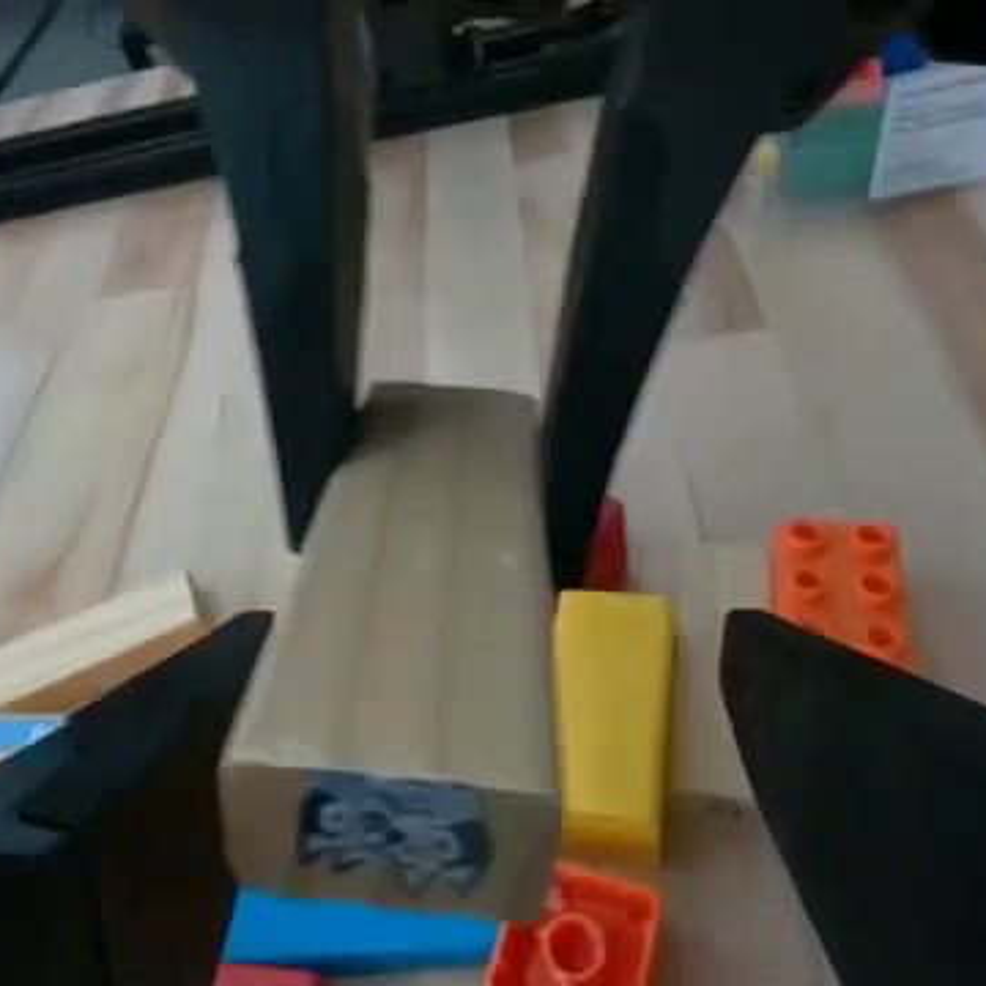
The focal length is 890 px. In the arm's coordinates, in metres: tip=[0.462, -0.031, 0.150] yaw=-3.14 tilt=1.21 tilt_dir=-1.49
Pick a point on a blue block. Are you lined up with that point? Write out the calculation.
Blue block: at (327, 935)
Going straight down, the gripper lands at: (498, 655)
Offset right in the picture ≈ -0.059 m
Offset up in the picture ≈ 0.018 m, after correcting for the viewing angle (in raw pixels, the point is below the landing spot)
Picture right, in the arm's axes = (cos(yaw), sin(yaw)) = (cos(-3.14), sin(-3.14)) = (-1.000, -0.002)
Picture up, in the arm's axes = (-sin(yaw), cos(yaw)) = (0.002, -1.000)
Move = offset right × picture right + offset up × picture up = -0.059 × (-1.000, -0.002) + 0.018 × (0.002, -1.000) = (0.059, -0.018) m
New position = tip + move = (0.462, -0.031) + (0.059, -0.018) = (0.521, -0.049) m
Distance to move = √(0.059² + (-0.018)²) = 0.062 m
Lined up (within 0.02 m)? 0.062 ≥ 0.02, so no
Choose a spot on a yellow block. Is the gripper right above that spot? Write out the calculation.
Yellow block: at (612, 625)
Going straight down, the gripper lands at: (498, 655)
Offset right in the picture ≈ 0.019 m
Offset up in the picture ≈ 0.080 m
Picture right, in the arm's axes = (cos(yaw), sin(yaw)) = (cos(-3.14), sin(-3.14)) = (-1.000, -0.002)
Picture up, in the arm's axes = (-sin(yaw), cos(yaw)) = (0.002, -1.000)
Move = offset right × picture right + offset up × picture up = 0.019 × (-1.000, -0.002) + 0.080 × (0.002, -1.000) = (-0.019, -0.080) m
New position = tip + move = (0.462, -0.031) + (-0.019, -0.080) = (0.443, -0.111) m
Distance to move = √((-0.019)² + (-0.080)²) = 0.082 m
Lined up (within 0.02 m)? 0.082 ≥ 0.02, so no
